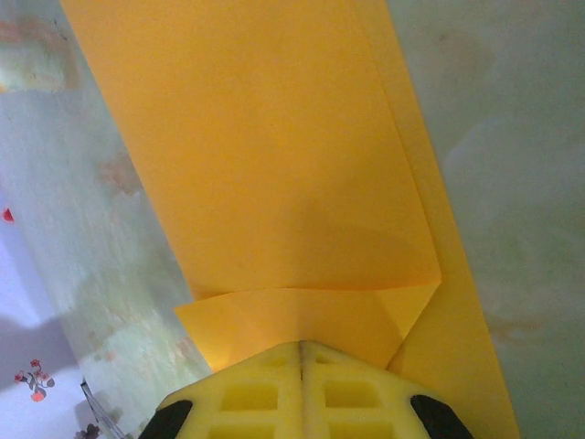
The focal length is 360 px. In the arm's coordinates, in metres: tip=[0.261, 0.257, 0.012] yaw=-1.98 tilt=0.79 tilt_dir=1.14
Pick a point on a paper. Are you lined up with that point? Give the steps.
Paper: at (269, 119)
Where the gripper would land if it went straight down: (307, 355)
Gap right in the image ≈ -0.009 m
Gap up in the image ≈ 0.060 m
Image right, in the arm's axes = (cos(yaw), sin(yaw)) = (cos(-1.98), sin(-1.98)) = (-0.398, -0.917)
Image up, in the arm's axes = (-sin(yaw), cos(yaw)) = (0.917, -0.398)
Move = gap right * image right + gap up * image up = -0.009 * (-0.398, -0.917) + 0.060 * (0.917, -0.398) = (0.059, -0.016) m
Target = tip + move = (0.261, 0.257) + (0.059, -0.016) = (0.320, 0.241) m
Distance to move = sqrt(0.059^2 + (-0.016)^2) = 0.061 m
Lined up (within 0.02 m)? 0.061 >= 0.02, so no
